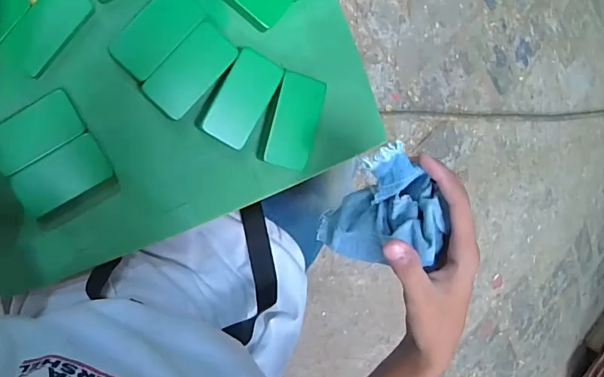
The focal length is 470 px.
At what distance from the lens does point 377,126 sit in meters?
0.46

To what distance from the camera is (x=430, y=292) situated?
307 mm

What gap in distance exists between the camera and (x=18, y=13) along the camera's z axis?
12.06 inches

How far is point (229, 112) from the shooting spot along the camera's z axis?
0.39 metres

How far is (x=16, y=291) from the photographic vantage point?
1.179 ft

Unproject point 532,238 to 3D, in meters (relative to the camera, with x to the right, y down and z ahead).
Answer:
(0.638, 0.140, 1.138)

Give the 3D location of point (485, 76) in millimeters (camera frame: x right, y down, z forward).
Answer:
(439, -235, 992)

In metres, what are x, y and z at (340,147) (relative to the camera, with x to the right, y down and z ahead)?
(0.037, -0.037, 0.444)

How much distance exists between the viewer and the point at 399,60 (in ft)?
2.97

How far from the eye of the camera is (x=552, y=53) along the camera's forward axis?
1.10 m

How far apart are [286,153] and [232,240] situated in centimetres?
13.7

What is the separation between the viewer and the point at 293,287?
49.2cm

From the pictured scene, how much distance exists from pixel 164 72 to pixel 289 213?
0.22m

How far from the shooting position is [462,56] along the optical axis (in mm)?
965

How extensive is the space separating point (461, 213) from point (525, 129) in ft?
2.97
